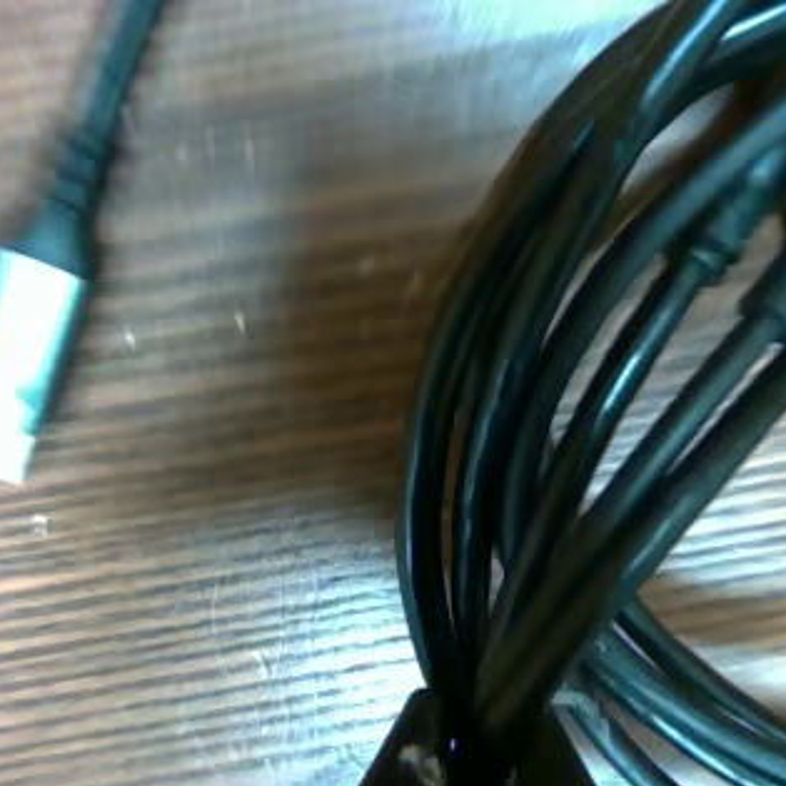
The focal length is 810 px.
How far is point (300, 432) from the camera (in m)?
0.106
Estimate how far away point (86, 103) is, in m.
0.092
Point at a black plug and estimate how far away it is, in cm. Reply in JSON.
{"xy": [41, 260], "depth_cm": 9.6}
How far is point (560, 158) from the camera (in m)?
0.091
